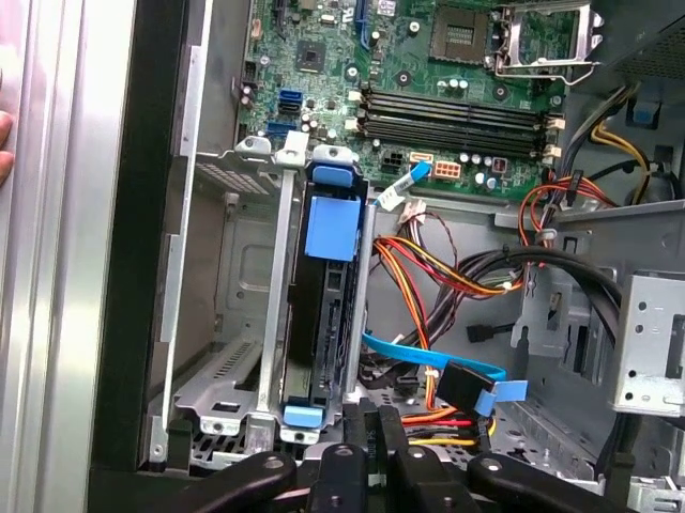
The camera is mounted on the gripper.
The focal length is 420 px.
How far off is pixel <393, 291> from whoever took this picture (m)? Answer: 0.343 m, roughly.
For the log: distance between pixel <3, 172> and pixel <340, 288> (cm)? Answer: 31.4 cm or so.
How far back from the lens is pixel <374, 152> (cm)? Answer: Approximately 32.1 cm.
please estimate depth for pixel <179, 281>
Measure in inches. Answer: Maybe 6.8 in.
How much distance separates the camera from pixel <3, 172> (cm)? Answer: Roughly 33.2 cm from the viewpoint.
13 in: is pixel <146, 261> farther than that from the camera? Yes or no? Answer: No
